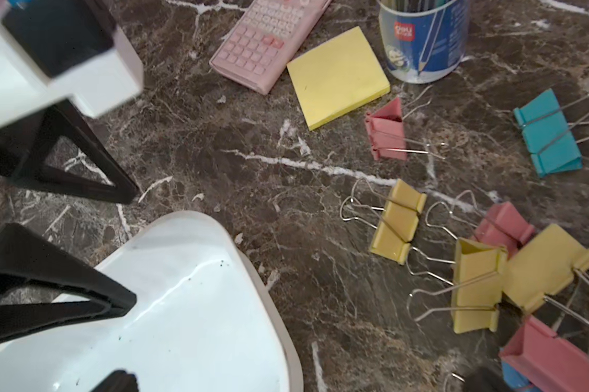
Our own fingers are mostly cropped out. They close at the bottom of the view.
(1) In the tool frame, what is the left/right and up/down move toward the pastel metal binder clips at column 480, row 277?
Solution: 4.2 inches to the right; 1.7 inches down
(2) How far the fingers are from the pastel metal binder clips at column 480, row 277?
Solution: 5.9 inches
